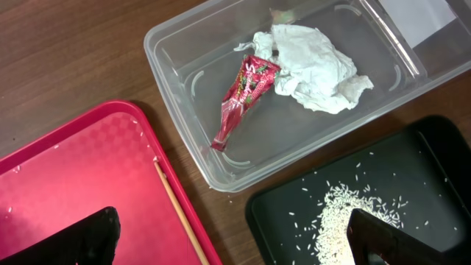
Projected onto the approach axis, the distance from the fingertips to the black tray at pixel (421, 157) comes to 20 centimetres.
The distance from the fingertips to the red snack wrapper at pixel (259, 71) is 25 centimetres.
Using the gripper's own axes, the move from the fingertips to the white tissue at pixel (318, 79) is 10 centimetres right, 1 centimetre up and 20 centimetres forward.
Measured left/right from the fingertips, the black tray at pixel (421, 157) sits 25 centimetres right.
